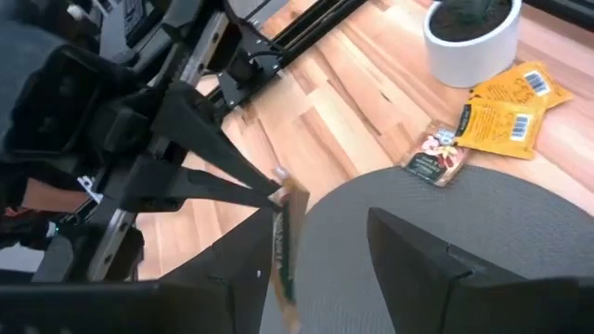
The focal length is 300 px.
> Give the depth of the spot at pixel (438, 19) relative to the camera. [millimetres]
Around 351 millimeters
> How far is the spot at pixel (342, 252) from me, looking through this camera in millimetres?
Around 360 millimeters
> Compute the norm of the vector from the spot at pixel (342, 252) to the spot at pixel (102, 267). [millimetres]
Around 259 millimeters
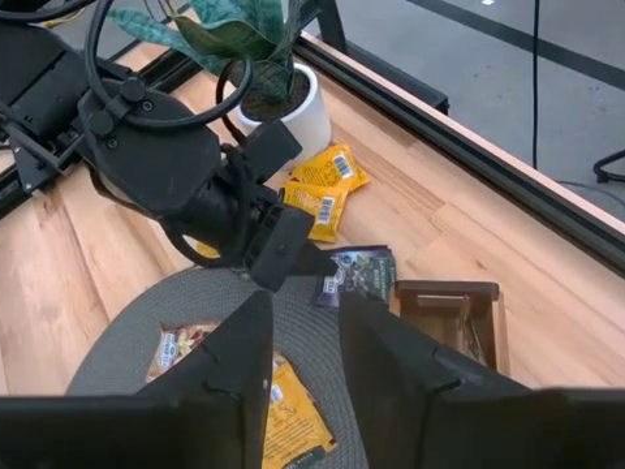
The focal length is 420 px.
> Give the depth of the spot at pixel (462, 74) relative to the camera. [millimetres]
Around 1639 millimeters
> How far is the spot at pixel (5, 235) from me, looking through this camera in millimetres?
Around 566 millimeters
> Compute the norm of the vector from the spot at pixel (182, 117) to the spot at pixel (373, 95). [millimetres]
Around 323 millimeters
